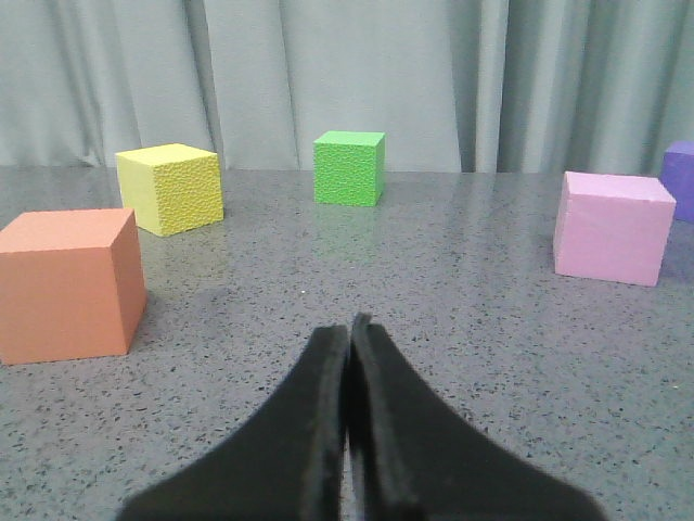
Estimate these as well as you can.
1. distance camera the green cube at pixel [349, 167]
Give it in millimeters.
503 millimeters
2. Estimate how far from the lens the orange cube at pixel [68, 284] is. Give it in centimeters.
26.2 centimeters
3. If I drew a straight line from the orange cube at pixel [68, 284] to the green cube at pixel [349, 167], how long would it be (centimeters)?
29.1 centimeters
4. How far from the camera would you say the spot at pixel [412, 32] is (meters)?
0.585 meters
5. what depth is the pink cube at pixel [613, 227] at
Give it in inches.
13.8 inches
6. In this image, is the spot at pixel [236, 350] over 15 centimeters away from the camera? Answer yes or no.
Yes
